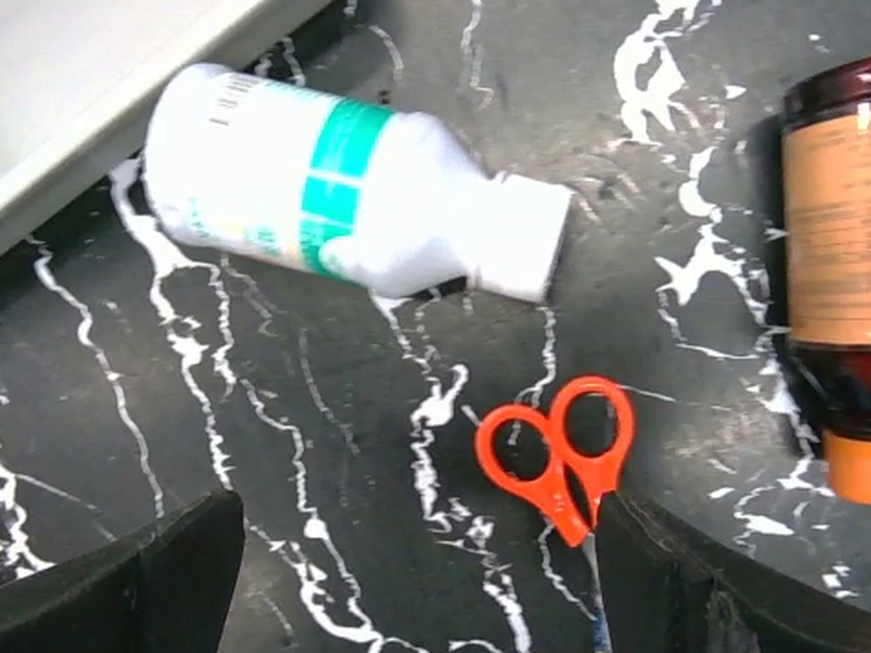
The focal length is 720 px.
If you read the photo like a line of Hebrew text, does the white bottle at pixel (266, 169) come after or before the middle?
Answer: after
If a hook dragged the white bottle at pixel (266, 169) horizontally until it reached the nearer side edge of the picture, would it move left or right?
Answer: left
